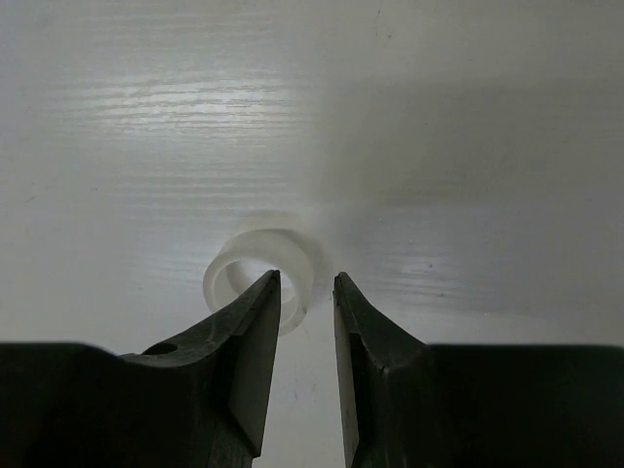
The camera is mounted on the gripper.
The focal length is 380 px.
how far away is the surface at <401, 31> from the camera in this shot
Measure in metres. 0.147 m.
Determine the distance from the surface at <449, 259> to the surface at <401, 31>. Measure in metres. 0.103 m.
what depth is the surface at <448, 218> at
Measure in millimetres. 175 mm.
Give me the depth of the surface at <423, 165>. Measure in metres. 0.167 m.
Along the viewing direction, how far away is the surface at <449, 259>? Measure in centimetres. 18.3 cm.
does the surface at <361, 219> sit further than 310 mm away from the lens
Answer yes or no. No.
